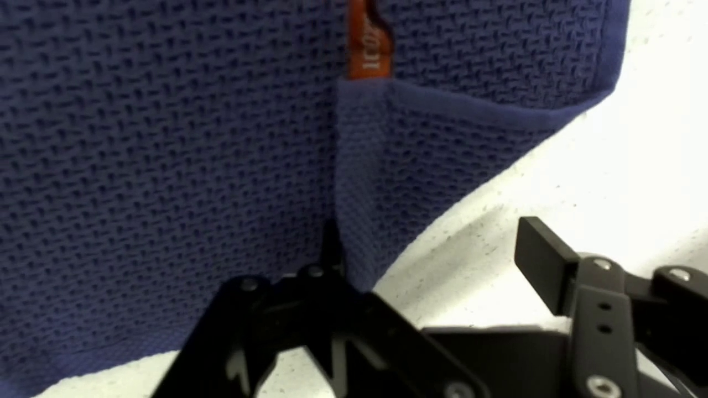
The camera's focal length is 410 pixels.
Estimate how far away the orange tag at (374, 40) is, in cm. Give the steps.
Physical size ≈ 1.2 cm
Endpoints: (348, 40), (391, 40)
Apparent size = 391 - 348 = 43 px
Distance = focal length · physical size / apparent size = 410 · 1.2 / 43 = 11.4 cm
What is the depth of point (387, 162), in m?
0.131
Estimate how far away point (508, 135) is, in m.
0.131
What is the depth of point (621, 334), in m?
0.085
